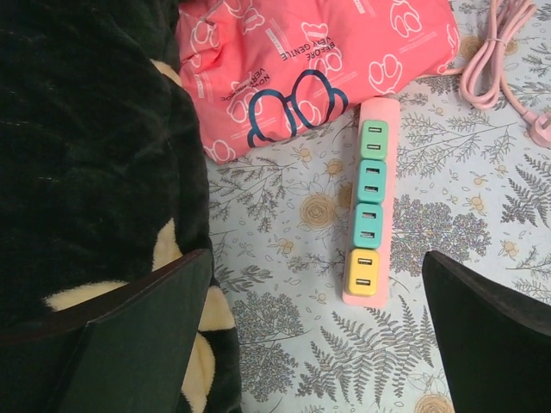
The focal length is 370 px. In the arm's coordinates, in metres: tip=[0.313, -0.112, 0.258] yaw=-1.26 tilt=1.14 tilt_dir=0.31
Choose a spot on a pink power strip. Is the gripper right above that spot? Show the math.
Pink power strip: at (380, 107)
Going straight down, the gripper lands at: (318, 292)
Gap right in the picture ~ 0.068 m
Gap up in the picture ~ 0.199 m
Picture right, in the arm's axes = (cos(yaw), sin(yaw)) = (cos(-1.26), sin(-1.26)) = (0.306, -0.952)
Picture up, in the arm's axes = (-sin(yaw), cos(yaw)) = (0.952, 0.306)
Move = gap right * picture right + gap up * picture up = 0.068 * (0.306, -0.952) + 0.199 * (0.952, 0.306) = (0.210, -0.004) m
New position = tip + move = (0.313, -0.112) + (0.210, -0.004) = (0.523, -0.116) m
Distance to move = sqrt(0.210**2 + (-0.004)**2) = 0.210 m
Lined up (within 0.02 m)? 0.210 >= 0.02, so no
